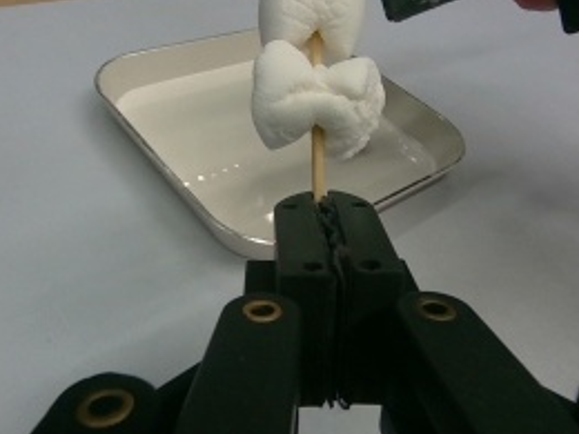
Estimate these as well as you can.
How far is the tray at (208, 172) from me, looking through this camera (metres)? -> 0.227 m
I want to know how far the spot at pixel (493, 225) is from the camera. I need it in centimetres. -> 23.8 cm
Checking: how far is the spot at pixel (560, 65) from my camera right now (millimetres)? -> 386 mm
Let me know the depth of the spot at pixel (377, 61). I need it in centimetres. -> 33.9 cm
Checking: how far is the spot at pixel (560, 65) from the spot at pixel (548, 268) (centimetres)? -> 23.5 cm
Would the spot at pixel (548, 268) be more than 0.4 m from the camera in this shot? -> no
